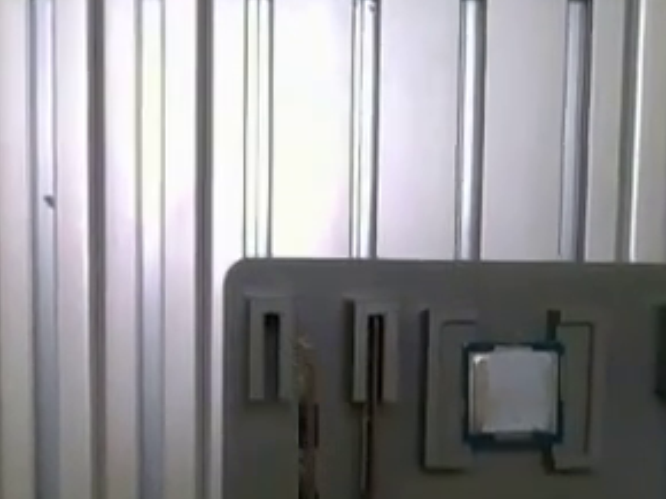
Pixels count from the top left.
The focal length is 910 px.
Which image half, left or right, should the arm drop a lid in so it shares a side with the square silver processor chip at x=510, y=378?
right
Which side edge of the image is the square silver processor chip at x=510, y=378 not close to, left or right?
left
